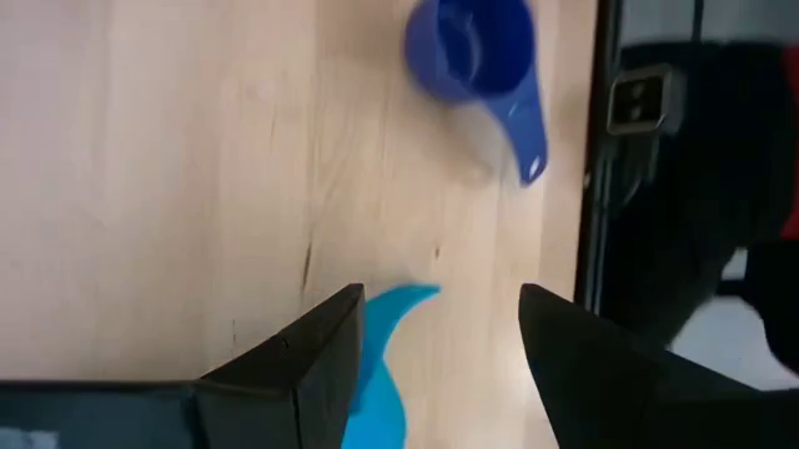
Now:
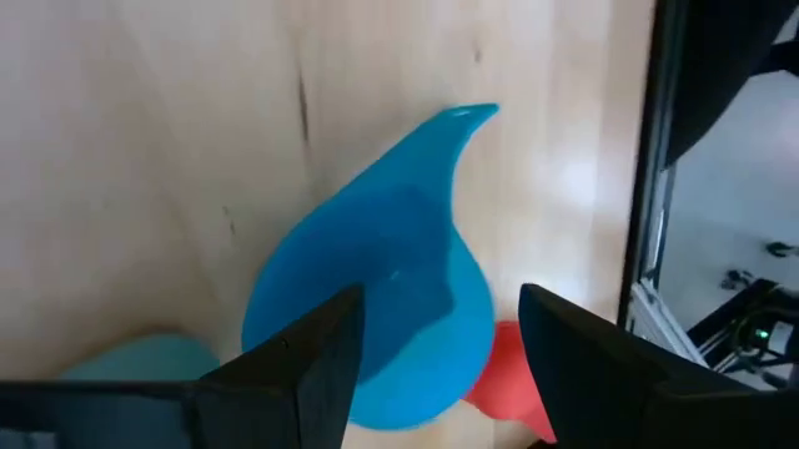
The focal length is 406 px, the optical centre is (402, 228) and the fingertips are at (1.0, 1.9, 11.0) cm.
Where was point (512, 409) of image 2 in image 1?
out of view
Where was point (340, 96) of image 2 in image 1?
[334, 260]
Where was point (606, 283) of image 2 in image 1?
out of view
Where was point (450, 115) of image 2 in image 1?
[406, 290]
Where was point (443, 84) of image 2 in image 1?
[407, 268]
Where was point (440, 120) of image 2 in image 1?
[398, 292]
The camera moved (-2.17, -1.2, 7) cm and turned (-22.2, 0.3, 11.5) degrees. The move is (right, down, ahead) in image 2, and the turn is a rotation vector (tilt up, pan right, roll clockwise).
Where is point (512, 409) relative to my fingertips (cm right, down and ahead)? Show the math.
Match in image 1: out of view, so can't triangulate
Estimated depth ≈ 24.7 cm
Right of the camera = (x − centre x) × depth / focal length = (512 − 402) × 24.7 / 406 = 6.7 cm
Down from the camera = (y − centre y) × depth / focal length = (409 − 228) × 24.7 / 406 = 11.0 cm
From the fingertips = (right, down, depth) − fingertips = (6.7, 11.0, 24.7) − (1.0, 1.9, 11.0) = (5.7, 9.1, 13.7) cm
Would the fingertips close on that exact spot? no
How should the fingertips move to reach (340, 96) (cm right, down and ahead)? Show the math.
Match in image 1: (334, 260)
Lens distortion: small
With the camera's turn undone = (334, 260) rotated by (22.2, -0.3, -11.5) degrees = (321, 114)
Disparity in x = 321 − 340 = -19 px
Pixels from centre = 321 − 402 = -81 px
Depth = (focal length × move right − pixels from centre × move ahead) / disparity = (406 × (-2.17) − (-81) × 7) / (-19) = (-881.02 − (-567)) / (-19) = -314.02 / (-19) = 16.5 cm
Right of the camera = (x − centre x) × depth / focal length = (340 − 402) × 16.5 / 406 = -2.5 cm
Down from the camera = (y − centre y) × depth / focal length = (96 − 228) × 16.5 / 406 = -5.4 cm
From the fingertips = (right, down, depth) − fingertips = (-2.5, -5.4, 16.5) − (1.0, 1.9, 11.0) = (-3.5, -7.3, 5.5) cm
Would the fingertips close on that exact spot? no
